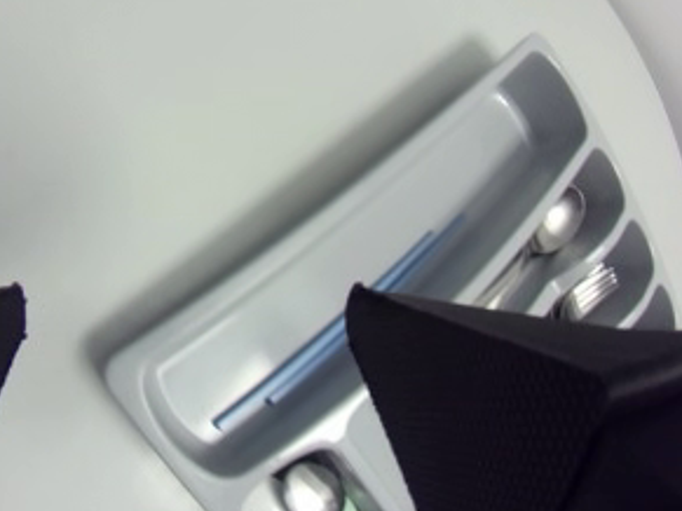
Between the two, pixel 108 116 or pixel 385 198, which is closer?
pixel 108 116

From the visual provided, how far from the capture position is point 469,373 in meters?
0.07

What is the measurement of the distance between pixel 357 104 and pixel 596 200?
0.21 metres

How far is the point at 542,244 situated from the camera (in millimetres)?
380

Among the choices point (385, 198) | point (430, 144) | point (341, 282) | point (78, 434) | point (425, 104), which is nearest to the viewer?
point (78, 434)

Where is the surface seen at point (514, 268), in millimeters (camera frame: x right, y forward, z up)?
(125, 369, -13)

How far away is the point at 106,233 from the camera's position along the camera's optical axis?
0.825 ft

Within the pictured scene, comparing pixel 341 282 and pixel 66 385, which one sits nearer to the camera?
pixel 66 385

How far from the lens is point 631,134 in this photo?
19.61 inches

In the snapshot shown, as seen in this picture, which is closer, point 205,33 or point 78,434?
point 78,434

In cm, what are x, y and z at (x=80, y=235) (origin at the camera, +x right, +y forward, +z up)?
(-13.0, 24.5, 0.8)

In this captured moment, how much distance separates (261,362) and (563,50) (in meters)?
0.40

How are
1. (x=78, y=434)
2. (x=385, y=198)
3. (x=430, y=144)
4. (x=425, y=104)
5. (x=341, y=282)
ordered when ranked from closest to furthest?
(x=78, y=434) < (x=430, y=144) < (x=341, y=282) < (x=385, y=198) < (x=425, y=104)

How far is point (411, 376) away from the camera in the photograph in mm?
89

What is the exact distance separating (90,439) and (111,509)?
0.04 meters

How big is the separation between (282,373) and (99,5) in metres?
0.23

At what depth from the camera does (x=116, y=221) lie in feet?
0.83

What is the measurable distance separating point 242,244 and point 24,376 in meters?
0.13

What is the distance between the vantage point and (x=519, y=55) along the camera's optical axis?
33.5cm

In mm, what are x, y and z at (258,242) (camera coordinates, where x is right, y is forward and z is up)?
(-45, 290, 7)

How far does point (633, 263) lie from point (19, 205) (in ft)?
1.44

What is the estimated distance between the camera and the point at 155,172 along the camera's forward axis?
267 mm

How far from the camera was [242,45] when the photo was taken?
0.987 feet
